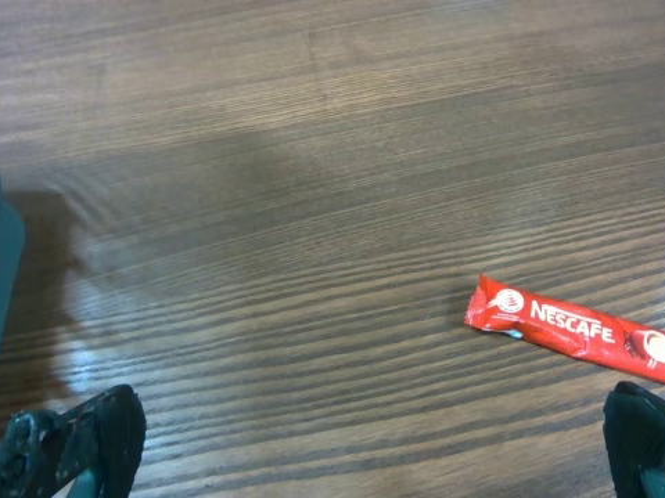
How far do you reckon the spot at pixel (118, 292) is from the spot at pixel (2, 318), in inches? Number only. 2.3
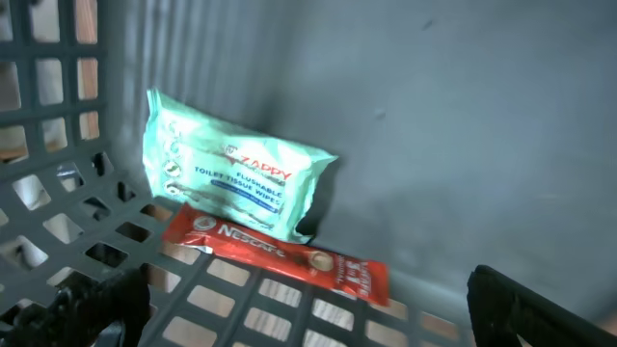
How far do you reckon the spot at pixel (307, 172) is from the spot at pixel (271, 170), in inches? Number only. 0.8
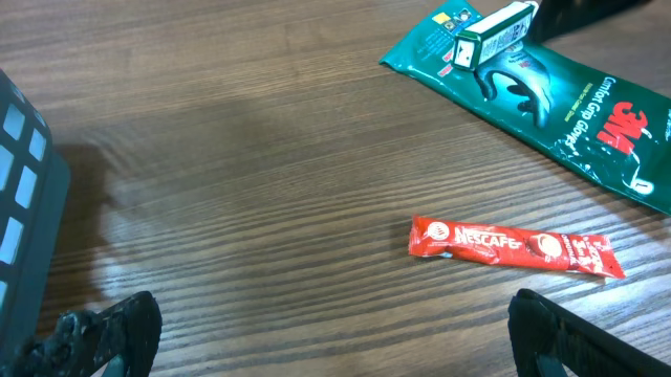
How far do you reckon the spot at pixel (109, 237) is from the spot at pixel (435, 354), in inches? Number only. 9.6
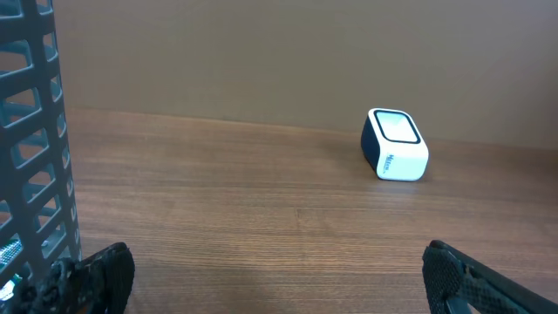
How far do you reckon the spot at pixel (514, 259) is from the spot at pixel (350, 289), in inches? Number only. 9.2
